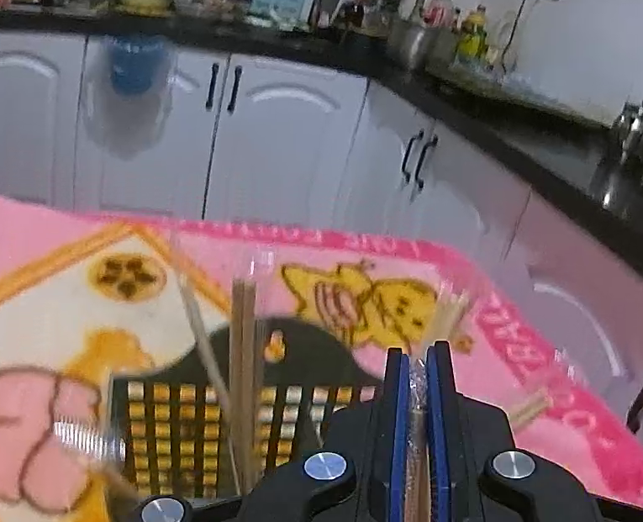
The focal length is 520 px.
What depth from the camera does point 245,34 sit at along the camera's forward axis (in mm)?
1349

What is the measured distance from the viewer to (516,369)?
21.22 inches

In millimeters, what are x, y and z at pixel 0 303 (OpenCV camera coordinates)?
(-326, 45, 448)

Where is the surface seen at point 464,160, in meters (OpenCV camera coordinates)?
(0.271, -0.194, 0.951)

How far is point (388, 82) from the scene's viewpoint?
132.0 centimetres

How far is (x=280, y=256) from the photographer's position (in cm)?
65.8

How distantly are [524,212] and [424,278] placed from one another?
21.9 centimetres

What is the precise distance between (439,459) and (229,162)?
4.839 feet

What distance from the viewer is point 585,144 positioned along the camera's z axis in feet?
3.33

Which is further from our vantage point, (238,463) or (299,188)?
(299,188)

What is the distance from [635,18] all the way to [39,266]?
4.880ft

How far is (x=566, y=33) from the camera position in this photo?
4.606 feet

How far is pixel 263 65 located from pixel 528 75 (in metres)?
0.89

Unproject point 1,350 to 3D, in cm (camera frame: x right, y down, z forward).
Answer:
(-29.1, 8.1, 39.6)

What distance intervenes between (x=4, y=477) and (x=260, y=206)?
4.363ft

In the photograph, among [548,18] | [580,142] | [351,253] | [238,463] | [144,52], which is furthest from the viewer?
[548,18]

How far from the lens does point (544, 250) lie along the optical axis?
717 millimetres

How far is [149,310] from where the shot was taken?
0.50 metres

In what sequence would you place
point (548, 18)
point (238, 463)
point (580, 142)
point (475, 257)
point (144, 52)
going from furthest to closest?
1. point (548, 18)
2. point (144, 52)
3. point (580, 142)
4. point (475, 257)
5. point (238, 463)

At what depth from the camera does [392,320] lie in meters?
0.58

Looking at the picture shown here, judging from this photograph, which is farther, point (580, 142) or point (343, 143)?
point (343, 143)

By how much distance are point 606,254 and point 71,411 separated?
24.34 inches

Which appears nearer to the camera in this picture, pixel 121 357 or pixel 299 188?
pixel 121 357
